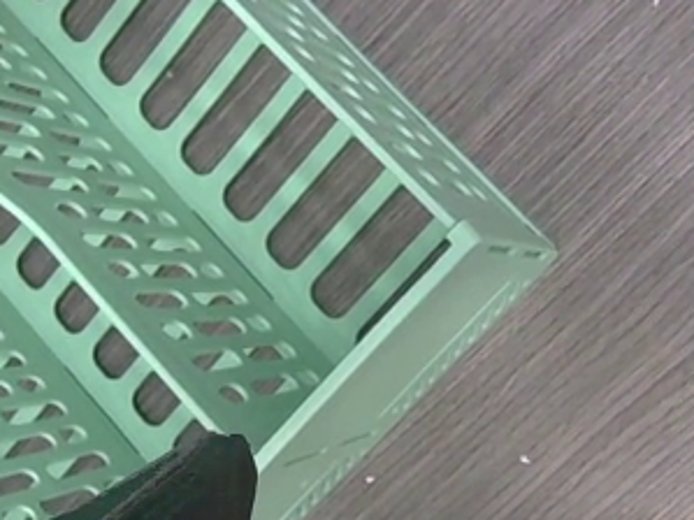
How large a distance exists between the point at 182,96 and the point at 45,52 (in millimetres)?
56

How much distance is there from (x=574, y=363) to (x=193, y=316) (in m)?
0.12

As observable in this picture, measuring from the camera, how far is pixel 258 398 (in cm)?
26.1

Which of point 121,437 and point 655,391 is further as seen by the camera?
point 121,437

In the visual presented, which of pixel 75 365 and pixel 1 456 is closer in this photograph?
pixel 1 456

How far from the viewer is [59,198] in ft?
0.91

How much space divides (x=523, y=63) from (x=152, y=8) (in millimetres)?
140

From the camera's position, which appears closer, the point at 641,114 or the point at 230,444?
the point at 230,444

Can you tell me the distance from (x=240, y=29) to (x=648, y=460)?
20.3cm

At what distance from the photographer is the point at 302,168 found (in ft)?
1.05

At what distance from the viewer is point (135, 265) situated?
0.28m

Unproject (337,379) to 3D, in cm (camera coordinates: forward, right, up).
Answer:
(22.0, -0.2, -2.9)

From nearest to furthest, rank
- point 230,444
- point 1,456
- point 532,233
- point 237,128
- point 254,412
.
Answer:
point 230,444, point 254,412, point 532,233, point 1,456, point 237,128

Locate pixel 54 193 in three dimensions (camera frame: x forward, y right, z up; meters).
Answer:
(0.280, -0.082, 0.018)

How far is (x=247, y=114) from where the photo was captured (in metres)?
0.33

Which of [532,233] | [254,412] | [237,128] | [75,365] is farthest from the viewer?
[75,365]

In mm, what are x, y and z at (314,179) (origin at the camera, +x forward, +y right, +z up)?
(319, -10, 27)

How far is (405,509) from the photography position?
12.03 inches

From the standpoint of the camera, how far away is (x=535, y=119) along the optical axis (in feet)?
0.95

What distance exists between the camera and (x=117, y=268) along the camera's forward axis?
0.896 ft

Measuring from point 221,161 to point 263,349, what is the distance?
0.07m

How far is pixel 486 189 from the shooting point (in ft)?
0.94

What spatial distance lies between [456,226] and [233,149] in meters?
0.14
